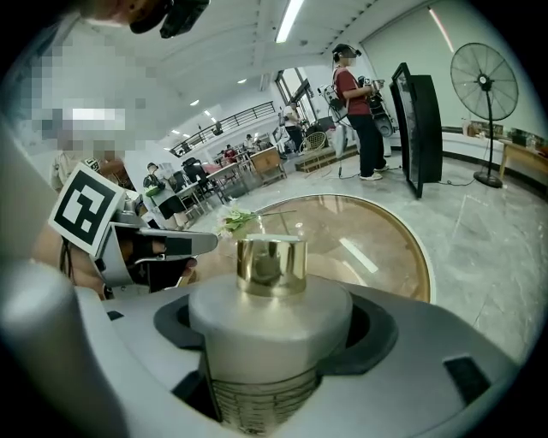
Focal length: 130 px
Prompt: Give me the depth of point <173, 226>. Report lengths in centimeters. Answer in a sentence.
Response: From the lens, point <173, 226> is about 265.3 cm away.

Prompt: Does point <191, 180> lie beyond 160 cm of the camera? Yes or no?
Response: yes

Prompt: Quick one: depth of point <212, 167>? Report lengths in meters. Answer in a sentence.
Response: From where the picture was taken, point <212, 167> is about 3.130 m away.

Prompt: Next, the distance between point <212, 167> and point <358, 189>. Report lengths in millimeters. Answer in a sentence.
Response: The direct distance between point <212, 167> and point <358, 189> works out to 3302 mm.

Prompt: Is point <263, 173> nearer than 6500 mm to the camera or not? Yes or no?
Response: yes

